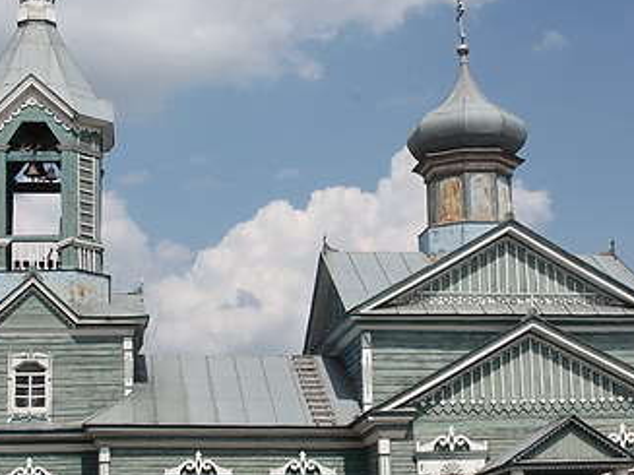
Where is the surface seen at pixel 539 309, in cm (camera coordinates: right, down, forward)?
(372, 120, 2412)

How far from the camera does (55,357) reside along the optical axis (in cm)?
2372

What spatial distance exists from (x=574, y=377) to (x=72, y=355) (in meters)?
8.19

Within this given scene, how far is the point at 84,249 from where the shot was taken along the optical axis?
2464 cm

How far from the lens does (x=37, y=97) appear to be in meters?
24.9

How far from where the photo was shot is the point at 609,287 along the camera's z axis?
24.4m

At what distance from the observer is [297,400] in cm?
2444

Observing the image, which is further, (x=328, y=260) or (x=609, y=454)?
(x=328, y=260)

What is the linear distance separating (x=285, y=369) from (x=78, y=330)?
153 inches

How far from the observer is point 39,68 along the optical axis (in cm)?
2560

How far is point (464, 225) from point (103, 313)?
7.01 metres

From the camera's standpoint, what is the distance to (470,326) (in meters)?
23.8

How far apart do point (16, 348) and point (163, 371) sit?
2741 millimetres

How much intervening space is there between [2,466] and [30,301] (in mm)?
2717

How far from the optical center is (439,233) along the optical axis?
27.0 meters

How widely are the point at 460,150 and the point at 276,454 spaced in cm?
714

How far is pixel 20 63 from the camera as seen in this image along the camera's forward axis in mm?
25682

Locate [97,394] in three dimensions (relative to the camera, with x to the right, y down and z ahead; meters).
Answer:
(-3.59, 2.58, 23.69)

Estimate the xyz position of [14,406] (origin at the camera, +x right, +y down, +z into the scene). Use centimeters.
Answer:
(-490, 274, 2345)
